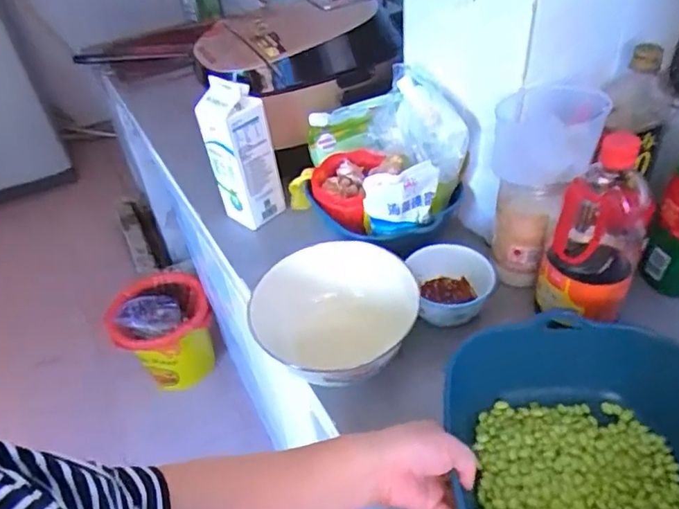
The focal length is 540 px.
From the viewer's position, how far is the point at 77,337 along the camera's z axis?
2.14m

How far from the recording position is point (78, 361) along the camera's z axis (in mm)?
2186

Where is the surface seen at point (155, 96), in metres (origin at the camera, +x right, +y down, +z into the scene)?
(-0.434, -0.373, 1.294)

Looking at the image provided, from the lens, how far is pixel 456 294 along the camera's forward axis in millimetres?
726

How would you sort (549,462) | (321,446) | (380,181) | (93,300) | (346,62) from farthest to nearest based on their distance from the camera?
(93,300), (346,62), (380,181), (549,462), (321,446)

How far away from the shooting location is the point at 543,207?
0.64 meters

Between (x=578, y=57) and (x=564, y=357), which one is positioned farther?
(x=578, y=57)

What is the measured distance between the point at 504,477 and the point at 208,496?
11.26 inches

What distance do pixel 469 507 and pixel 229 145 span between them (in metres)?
0.55

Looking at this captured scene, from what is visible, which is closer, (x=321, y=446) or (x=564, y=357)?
(x=321, y=446)

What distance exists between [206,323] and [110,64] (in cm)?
66.7

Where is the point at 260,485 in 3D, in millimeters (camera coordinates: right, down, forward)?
(-59, 173, 406)

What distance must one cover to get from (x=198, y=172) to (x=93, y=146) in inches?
49.97

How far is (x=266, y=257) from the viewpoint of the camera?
839mm

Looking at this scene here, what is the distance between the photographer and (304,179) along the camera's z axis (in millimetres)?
817

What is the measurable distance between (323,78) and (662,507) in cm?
69.3

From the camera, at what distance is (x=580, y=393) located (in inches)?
22.62

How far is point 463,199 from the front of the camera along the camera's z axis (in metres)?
0.79

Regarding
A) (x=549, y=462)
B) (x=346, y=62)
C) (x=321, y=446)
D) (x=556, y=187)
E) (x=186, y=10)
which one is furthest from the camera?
(x=186, y=10)

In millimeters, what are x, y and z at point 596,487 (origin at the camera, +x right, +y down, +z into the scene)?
(245, 223, 513)

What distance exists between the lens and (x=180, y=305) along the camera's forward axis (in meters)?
1.50

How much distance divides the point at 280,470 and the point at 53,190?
194.6cm

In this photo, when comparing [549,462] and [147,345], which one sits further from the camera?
[147,345]
